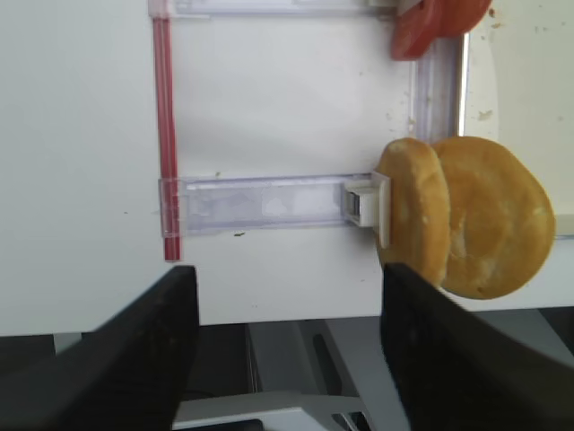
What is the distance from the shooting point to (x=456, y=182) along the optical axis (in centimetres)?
24.6

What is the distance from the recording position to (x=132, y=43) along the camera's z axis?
272 millimetres

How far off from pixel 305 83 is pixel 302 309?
0.508ft

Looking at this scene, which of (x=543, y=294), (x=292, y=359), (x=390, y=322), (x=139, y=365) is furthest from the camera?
(x=292, y=359)

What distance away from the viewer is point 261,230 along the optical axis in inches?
11.76

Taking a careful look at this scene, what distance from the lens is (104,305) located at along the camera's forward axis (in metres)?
0.298

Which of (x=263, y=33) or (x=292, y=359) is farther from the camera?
(x=292, y=359)

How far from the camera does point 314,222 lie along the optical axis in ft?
0.987

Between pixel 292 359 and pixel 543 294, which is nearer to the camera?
pixel 543 294

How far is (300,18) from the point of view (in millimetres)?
278

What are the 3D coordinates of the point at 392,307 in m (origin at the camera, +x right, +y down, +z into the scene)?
(0.026, 0.028, 0.109)

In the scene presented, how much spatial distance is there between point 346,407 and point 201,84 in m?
0.324

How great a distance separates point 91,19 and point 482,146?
23.8 centimetres

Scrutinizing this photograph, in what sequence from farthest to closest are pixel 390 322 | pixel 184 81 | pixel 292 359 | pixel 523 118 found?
pixel 292 359 > pixel 523 118 > pixel 184 81 > pixel 390 322

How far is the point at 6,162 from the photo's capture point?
0.277 m

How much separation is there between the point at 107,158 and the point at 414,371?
0.242 meters

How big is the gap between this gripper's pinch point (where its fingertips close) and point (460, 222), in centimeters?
16.0

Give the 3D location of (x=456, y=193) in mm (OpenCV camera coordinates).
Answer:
(94, -1, 247)

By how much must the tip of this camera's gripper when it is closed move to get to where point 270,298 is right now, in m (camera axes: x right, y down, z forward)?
(-0.013, 0.044, 0.187)

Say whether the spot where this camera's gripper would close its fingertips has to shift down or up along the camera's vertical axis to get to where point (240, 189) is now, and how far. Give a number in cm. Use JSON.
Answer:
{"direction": "up", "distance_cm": 3.1}

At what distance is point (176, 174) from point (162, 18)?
0.315 feet

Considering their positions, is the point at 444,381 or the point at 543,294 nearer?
the point at 444,381

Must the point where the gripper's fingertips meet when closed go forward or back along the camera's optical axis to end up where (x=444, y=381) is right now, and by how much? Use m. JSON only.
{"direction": "back", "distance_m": 0.042}

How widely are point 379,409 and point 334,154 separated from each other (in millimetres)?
360

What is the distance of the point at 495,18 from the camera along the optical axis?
28.7cm

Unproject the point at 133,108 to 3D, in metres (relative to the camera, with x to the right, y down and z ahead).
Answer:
(-0.098, -0.055, 0.278)

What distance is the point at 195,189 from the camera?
0.290m
